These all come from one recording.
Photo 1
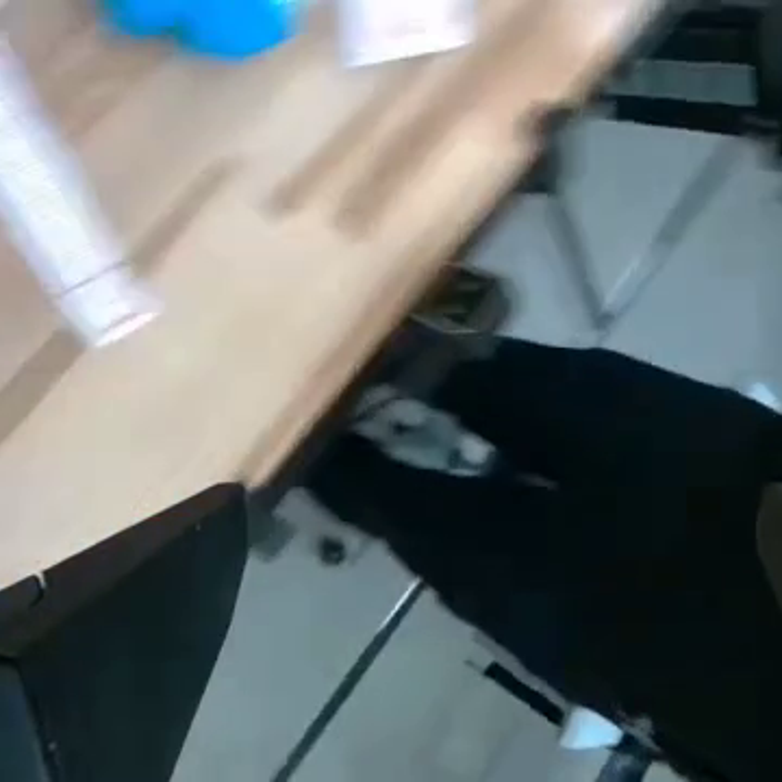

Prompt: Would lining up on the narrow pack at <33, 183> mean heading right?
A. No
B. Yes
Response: A.

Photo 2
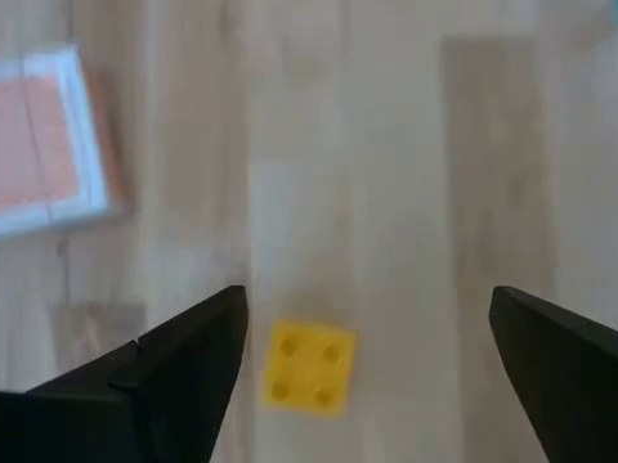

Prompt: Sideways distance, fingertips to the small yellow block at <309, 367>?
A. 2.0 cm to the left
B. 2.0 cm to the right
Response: A.

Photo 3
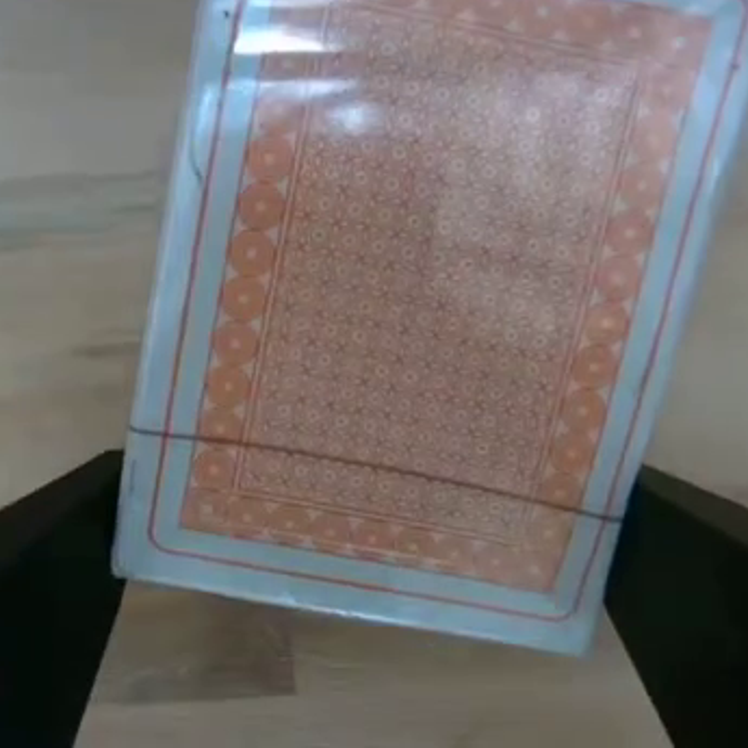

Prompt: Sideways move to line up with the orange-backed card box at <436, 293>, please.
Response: 0.7 cm to the right

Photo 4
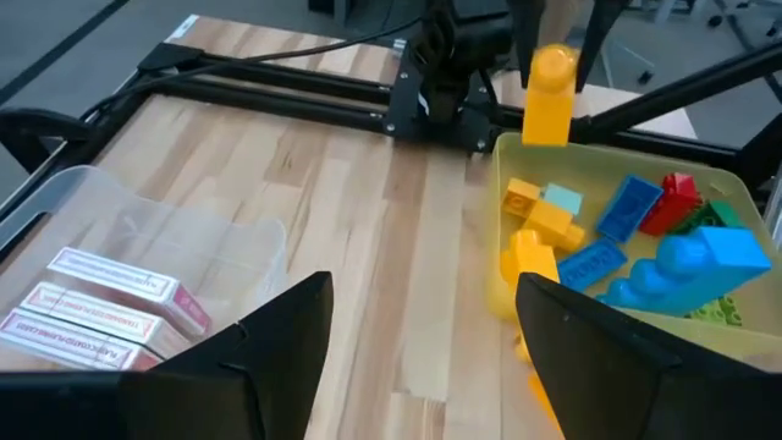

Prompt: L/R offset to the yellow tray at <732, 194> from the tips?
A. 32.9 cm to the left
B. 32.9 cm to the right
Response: B.

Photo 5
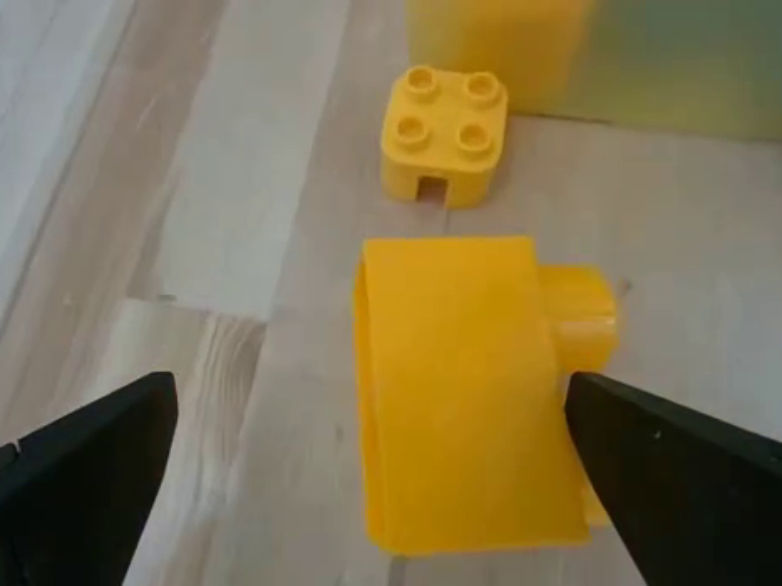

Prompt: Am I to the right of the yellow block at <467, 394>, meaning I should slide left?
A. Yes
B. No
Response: B.

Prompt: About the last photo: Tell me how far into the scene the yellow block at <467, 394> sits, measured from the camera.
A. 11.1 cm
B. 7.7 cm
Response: A.

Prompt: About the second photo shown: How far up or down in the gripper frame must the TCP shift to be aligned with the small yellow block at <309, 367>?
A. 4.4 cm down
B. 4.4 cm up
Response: A.

